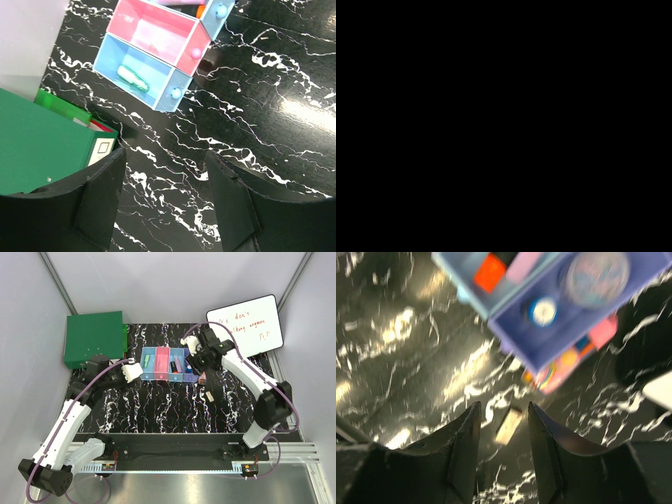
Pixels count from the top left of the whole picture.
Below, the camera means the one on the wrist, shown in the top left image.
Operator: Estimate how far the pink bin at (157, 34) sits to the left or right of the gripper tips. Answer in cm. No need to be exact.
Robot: Left by 2cm
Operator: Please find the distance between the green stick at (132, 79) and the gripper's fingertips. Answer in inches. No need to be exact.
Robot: 12in
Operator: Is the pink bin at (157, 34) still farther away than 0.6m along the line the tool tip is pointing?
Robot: Nope
